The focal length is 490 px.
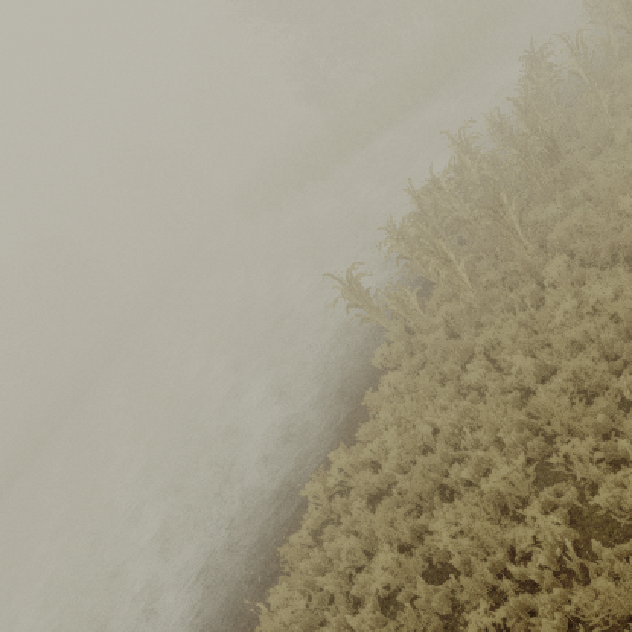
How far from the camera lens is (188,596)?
33.2 ft

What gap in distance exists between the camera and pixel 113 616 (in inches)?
479

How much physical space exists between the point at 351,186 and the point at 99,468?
731 inches

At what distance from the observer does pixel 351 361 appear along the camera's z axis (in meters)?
12.1

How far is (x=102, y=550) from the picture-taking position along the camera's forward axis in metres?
16.0

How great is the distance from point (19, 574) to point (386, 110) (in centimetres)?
2986

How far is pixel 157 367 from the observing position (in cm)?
2998

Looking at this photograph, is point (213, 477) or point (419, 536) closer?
point (419, 536)

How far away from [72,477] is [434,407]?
2556 centimetres

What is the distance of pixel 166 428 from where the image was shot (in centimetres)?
2011

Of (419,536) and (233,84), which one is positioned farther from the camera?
(233,84)

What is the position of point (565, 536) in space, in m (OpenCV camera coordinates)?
(2.81, 2.49, 5.03)

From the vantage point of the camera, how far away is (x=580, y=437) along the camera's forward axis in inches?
226

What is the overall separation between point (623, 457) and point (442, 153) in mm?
14911

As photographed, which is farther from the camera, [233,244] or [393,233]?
[233,244]

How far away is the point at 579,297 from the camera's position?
7.56 metres

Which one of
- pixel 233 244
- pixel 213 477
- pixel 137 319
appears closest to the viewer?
pixel 213 477

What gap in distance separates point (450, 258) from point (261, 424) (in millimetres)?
7428

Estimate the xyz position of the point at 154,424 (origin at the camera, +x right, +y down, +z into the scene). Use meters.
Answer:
(-7.21, 4.97, 22.02)

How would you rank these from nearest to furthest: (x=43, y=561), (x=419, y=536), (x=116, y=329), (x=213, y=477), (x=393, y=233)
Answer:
1. (x=419, y=536)
2. (x=393, y=233)
3. (x=213, y=477)
4. (x=43, y=561)
5. (x=116, y=329)

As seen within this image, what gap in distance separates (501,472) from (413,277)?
7.71 m
